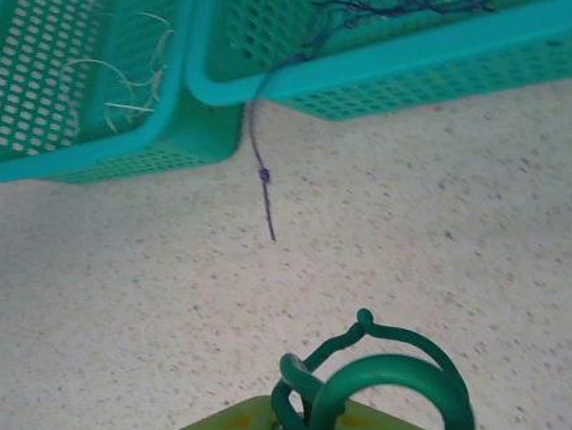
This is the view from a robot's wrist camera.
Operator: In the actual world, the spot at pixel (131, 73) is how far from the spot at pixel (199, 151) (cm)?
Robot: 18.9cm.
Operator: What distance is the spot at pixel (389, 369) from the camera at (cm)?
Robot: 6.3cm.
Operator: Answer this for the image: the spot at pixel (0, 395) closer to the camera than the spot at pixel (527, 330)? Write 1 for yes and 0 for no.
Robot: 0
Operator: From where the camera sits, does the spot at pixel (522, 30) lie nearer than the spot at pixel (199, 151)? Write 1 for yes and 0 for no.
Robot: 1
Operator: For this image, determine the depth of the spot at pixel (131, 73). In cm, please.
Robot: 50.9cm.
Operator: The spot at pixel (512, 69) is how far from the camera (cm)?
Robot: 26.6cm.
